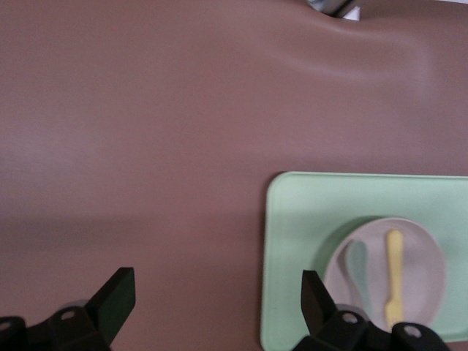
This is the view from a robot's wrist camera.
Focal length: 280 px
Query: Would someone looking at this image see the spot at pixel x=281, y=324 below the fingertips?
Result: Yes.
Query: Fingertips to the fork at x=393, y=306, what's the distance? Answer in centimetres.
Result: ~37.7 cm.
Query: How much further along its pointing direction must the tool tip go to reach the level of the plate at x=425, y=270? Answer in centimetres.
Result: ~25.8 cm.
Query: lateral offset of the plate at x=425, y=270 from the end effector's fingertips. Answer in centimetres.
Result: 29.9 cm to the right.
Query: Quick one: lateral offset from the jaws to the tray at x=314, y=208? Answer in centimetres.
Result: 12.0 cm to the right.
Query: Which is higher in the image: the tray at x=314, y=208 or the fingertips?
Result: The tray at x=314, y=208.
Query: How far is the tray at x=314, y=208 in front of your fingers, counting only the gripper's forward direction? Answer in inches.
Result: ~9.2 in.
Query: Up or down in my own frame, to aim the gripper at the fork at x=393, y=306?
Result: Down.
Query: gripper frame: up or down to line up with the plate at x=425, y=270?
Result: Down.
